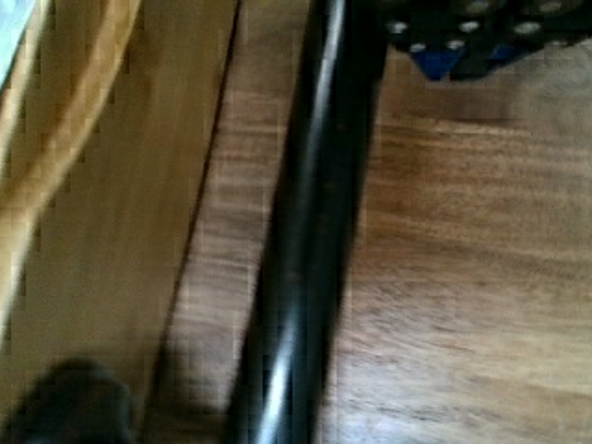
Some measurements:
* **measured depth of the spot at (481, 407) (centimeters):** 18.3
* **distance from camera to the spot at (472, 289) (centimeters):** 19.0
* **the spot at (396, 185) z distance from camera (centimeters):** 20.0
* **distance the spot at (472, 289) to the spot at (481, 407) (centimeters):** 3.8
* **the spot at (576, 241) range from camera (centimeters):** 18.9
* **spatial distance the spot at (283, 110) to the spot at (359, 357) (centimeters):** 9.2
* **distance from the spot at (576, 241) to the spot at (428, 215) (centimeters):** 5.1
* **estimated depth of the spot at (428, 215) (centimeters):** 19.7
